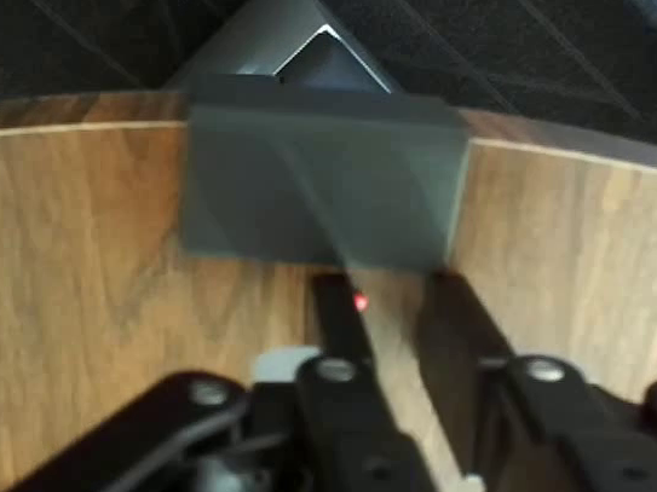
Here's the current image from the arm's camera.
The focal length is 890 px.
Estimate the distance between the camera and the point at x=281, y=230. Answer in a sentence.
Along the camera's viewing axis, the point at x=281, y=230 is 16.3 centimeters out.
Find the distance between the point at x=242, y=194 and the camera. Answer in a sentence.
From where the picture was taken, the point at x=242, y=194 is about 15.9 centimeters away.
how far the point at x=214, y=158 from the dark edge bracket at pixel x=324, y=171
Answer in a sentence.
From the point at x=214, y=158 to the dark edge bracket at pixel x=324, y=171 it is 2.0 centimeters.
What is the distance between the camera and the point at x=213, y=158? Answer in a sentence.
The camera's distance to the point at x=213, y=158 comes out to 15.6 centimeters.
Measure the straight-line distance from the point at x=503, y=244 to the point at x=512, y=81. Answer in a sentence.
As the crow flies, the point at x=503, y=244 to the point at x=512, y=81 is 110.1 centimeters.
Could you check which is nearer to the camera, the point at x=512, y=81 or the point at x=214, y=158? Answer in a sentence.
Of the point at x=214, y=158 and the point at x=512, y=81, the one nearer the lens is the point at x=214, y=158.
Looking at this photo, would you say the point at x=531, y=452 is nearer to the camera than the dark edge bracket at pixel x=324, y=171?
yep
